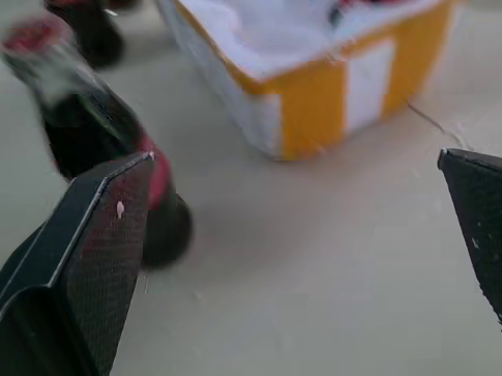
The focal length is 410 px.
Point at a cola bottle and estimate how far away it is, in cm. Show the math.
Position in the image: (91, 127)
Opposite edges: (58, 168), (133, 113)
Apparent span = √((133 − 58)² + (168 − 113)²) = 93 px
Physical span ≈ 4.4 cm
Depth = focal length × physical span ÷ apparent span = 410 × 4.4 ÷ 93 = 19.4 cm
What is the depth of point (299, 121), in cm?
26.6
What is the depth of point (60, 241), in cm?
6.1
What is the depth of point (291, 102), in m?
0.25
